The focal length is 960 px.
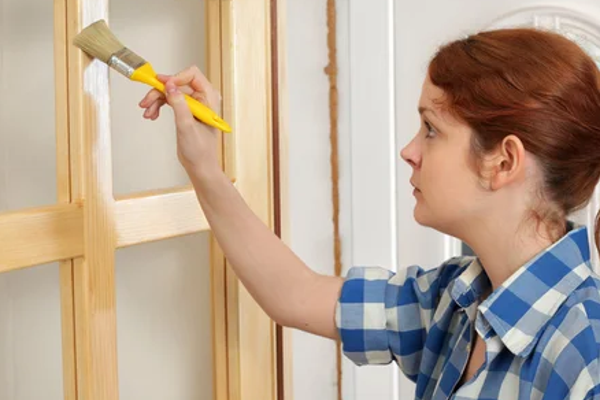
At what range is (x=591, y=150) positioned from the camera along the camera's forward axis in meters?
1.25

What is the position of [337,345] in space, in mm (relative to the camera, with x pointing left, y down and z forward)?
(-90, 348, 2284)

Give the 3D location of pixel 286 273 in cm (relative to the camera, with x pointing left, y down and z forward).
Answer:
(2, 11, 140)

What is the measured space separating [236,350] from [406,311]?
10.2 inches

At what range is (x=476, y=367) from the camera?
129 cm

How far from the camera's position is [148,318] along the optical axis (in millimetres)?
1324

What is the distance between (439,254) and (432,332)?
933mm

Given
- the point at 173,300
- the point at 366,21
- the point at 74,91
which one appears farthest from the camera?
the point at 366,21

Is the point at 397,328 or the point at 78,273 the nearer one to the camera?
the point at 78,273

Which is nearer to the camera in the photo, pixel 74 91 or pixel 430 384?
pixel 74 91

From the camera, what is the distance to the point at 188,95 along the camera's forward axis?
4.05 feet

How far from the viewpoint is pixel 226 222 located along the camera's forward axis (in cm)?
131

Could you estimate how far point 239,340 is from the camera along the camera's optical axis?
55.0 inches

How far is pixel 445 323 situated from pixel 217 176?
395 mm

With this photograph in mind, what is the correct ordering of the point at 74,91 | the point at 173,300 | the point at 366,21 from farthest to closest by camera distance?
the point at 366,21 > the point at 173,300 > the point at 74,91

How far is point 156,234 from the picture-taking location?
1.24m

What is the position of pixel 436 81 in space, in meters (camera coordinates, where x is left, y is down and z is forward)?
(-0.18, -0.16, 1.28)

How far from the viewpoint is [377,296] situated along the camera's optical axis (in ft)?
4.71

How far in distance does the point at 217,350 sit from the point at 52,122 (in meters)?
0.45

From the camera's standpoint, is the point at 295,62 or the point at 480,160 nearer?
the point at 480,160

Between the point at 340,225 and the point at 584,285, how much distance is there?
1.09 m

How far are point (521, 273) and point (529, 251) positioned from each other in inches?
2.3

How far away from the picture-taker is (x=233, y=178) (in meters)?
1.37
